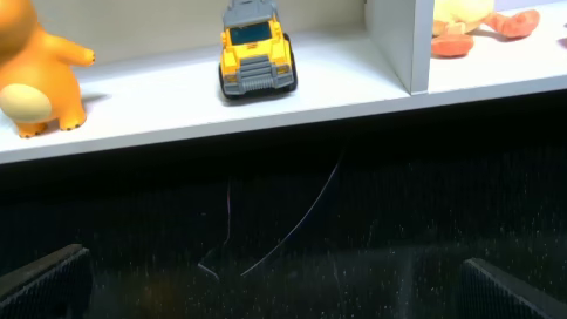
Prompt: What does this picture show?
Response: A white shelf holds a yellow and grey toy truck and other toys, above a dark, scratched surface with black gripper fingers at the lower corners.

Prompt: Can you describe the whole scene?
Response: Several toys stand on a white shelf with an upright divider, including an orange figure with a pale belly on the left and a toy vehicle in the middle. Below the shelf is a dark, speckled surface with thin pale scratches. Parts of a black gripper show at the bottom left and bottom right.

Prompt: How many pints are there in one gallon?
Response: Eight pints

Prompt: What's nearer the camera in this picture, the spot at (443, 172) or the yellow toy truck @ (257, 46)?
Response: yellow toy truck @ (257, 46)

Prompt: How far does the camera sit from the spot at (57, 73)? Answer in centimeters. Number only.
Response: 30.5

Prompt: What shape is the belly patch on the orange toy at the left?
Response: It is a rounded oval.

